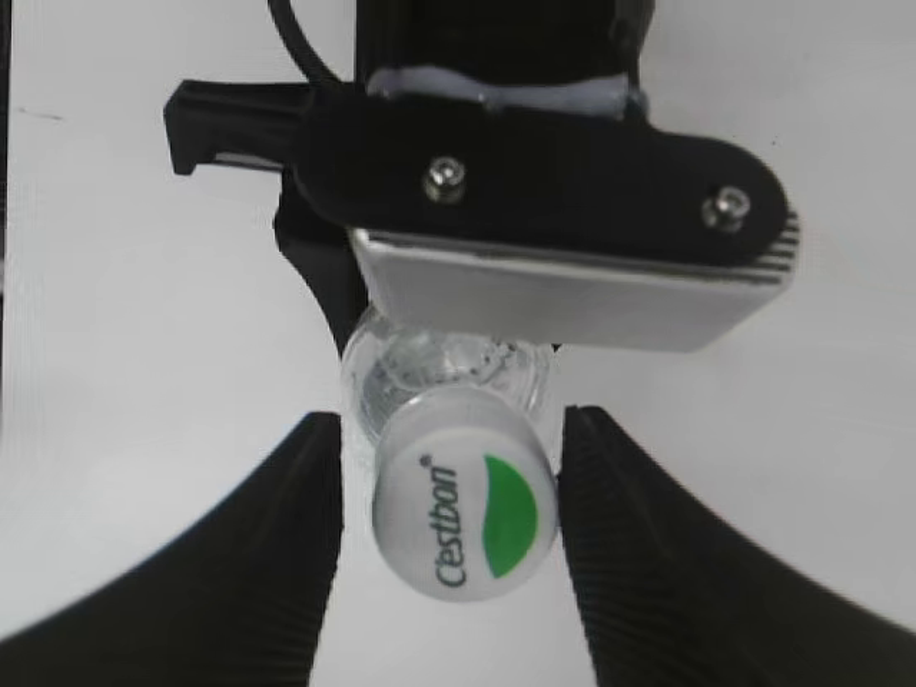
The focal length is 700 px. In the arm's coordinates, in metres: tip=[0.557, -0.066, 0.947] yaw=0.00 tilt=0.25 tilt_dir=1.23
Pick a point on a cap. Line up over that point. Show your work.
Cap: at (461, 495)
Going straight down, the gripper lands at: (454, 464)
Gap right in the picture ≈ 0.000 m
Gap up in the picture ≈ -0.002 m
Picture right, in the arm's axes = (cos(yaw), sin(yaw)) = (cos(0.00), sin(0.00)) = (1.000, 0.000)
Picture up, in the arm's axes = (-sin(yaw), cos(yaw)) = (0.000, 1.000)
Move = gap right × picture right + gap up × picture up = 0.000 × (1.000, 0.000) + (-0.002) × (0.000, 1.000) = (0.000, -0.002) m
New position = tip + move = (0.557, -0.066) + (0.000, -0.002) = (0.557, -0.068) m
Length of the move = √(0.000² + (-0.002)²) = 0.002 m
Lined up before the move (within 0.02 m)? 0.002 < 0.02, so yes
